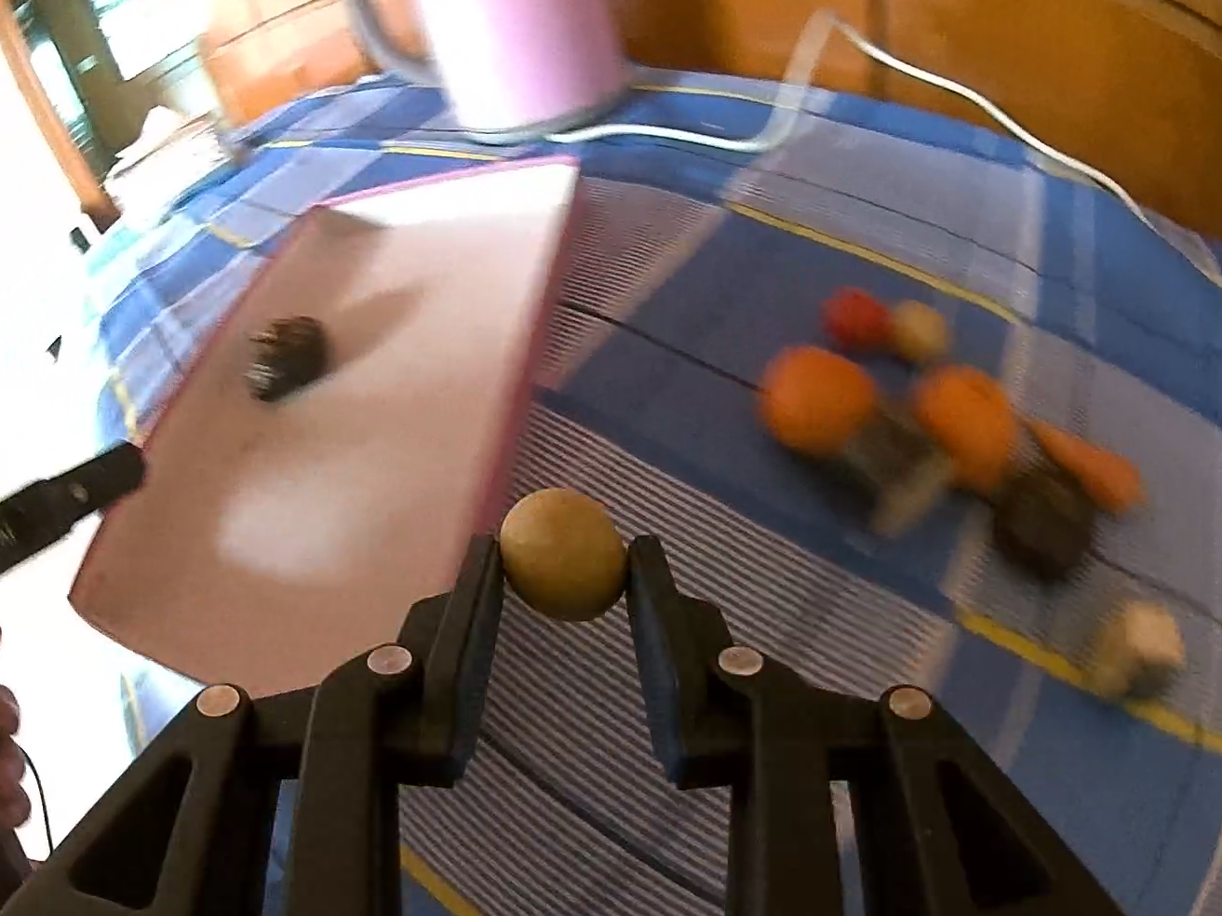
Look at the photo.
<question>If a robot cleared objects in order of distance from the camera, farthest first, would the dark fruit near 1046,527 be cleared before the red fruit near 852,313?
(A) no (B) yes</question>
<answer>A</answer>
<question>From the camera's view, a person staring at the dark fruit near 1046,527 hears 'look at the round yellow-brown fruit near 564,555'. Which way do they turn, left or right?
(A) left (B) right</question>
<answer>A</answer>
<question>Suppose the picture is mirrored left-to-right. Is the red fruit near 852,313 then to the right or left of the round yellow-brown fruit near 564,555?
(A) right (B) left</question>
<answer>B</answer>
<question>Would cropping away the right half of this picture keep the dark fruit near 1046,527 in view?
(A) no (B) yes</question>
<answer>A</answer>
